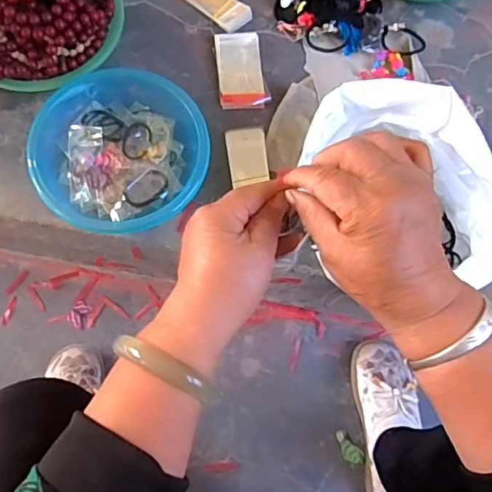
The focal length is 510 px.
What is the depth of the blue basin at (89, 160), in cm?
68.1
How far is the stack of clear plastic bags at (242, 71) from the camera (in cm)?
75.9
